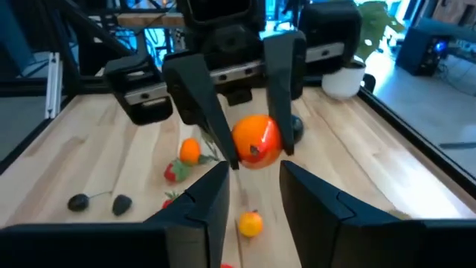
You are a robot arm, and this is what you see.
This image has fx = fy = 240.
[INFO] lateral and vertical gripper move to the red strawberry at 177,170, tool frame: 0.100 m left, 0.127 m down.
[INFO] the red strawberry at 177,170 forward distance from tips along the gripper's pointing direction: 0.226 m.
